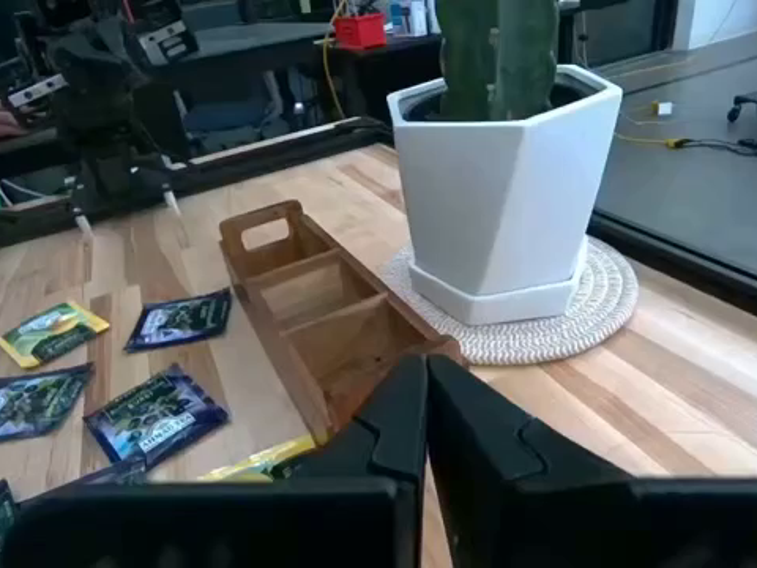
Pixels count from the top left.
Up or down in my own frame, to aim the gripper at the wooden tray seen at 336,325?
Down
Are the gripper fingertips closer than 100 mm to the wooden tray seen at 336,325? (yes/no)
No
